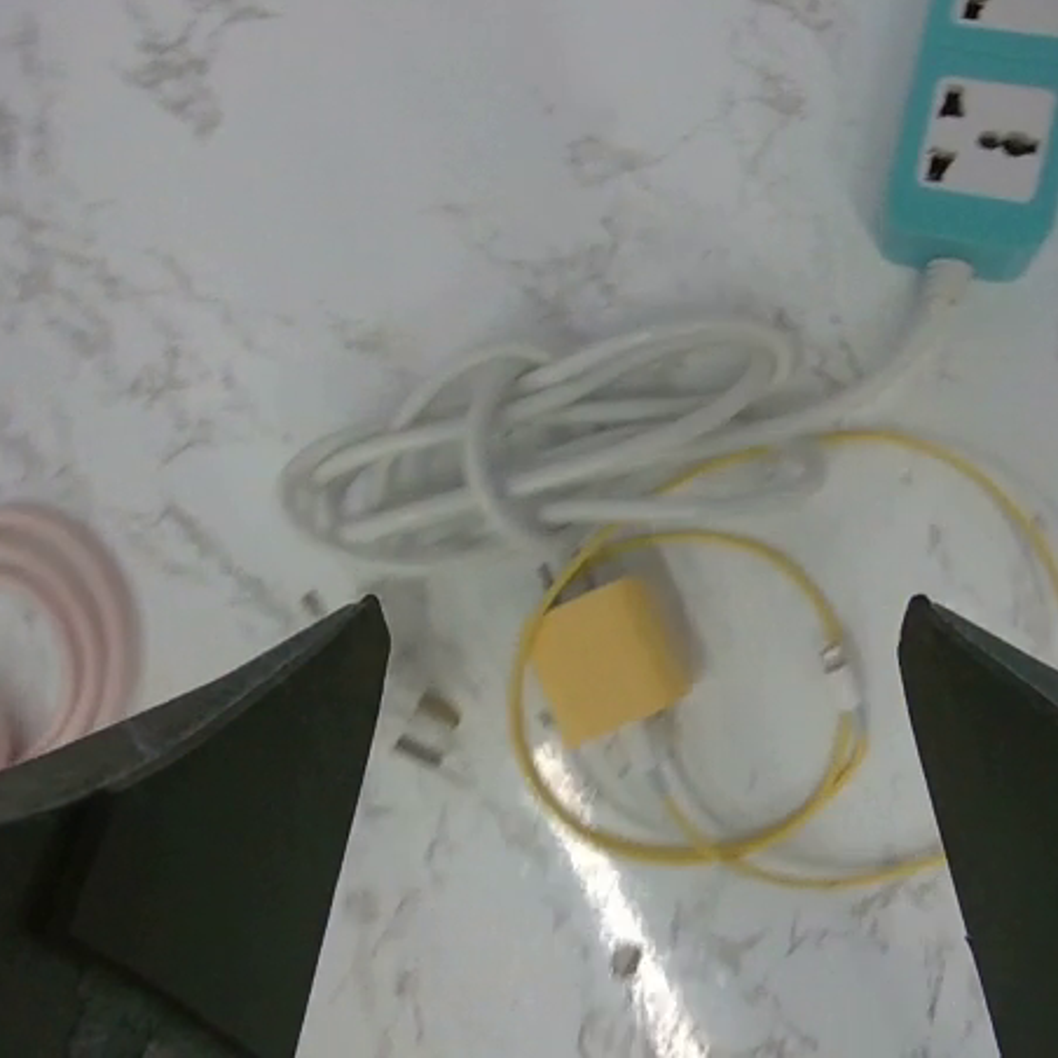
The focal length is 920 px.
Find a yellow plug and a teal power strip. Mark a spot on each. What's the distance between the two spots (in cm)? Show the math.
Yellow plug: at (605, 658), depth ≈ 28.1 cm
Teal power strip: at (1017, 5), depth ≈ 26.6 cm
Offset across the image ≈ 22.8 cm
Depth offset = 28.1 - 26.6 = 1.5 cm
Total distance = √(offset across the image² + depth offset²) = √(22.8² + 1.5²) = 22.8 cm
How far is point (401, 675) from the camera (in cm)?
30.6
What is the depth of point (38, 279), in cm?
35.8
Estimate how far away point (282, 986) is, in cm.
10.8
